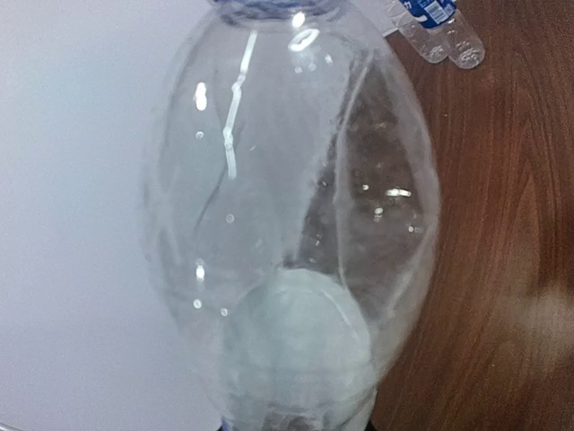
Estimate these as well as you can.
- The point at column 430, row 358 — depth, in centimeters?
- Estimated at 29 centimeters.
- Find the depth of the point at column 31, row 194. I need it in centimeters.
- Roughly 38 centimeters from the viewpoint.
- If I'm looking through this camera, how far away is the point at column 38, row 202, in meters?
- About 0.38 meters.
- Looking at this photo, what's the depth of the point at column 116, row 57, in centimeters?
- Roughly 44 centimeters.
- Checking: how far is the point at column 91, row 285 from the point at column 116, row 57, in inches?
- My estimate is 17 inches.
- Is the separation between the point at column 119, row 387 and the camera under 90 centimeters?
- Yes.
